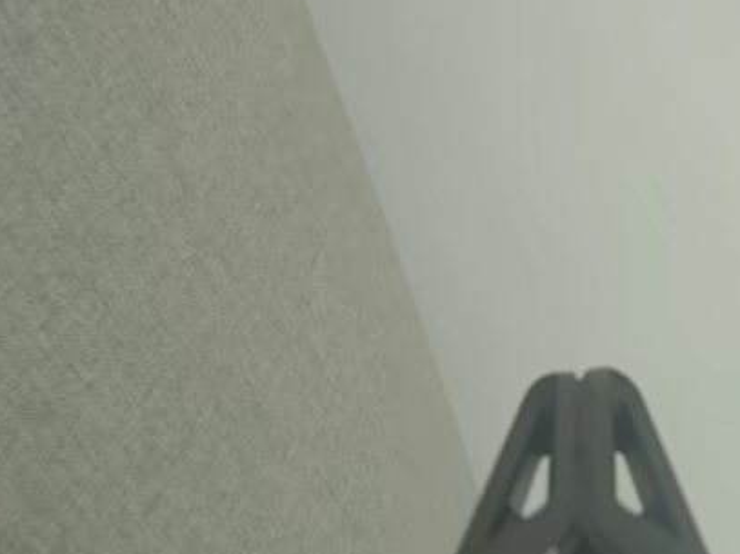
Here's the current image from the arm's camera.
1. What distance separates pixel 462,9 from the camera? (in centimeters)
Roughly 59.2cm.
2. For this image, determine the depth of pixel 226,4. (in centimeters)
Roughly 31.2cm.
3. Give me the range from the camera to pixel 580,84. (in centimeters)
Roughly 59.0cm.
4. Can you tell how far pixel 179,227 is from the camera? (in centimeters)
Roughly 26.7cm.
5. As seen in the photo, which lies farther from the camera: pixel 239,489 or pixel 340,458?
Pixel 340,458.
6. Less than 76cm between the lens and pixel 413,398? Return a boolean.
True
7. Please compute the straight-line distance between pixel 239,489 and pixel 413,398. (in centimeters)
Roughly 14.5cm.
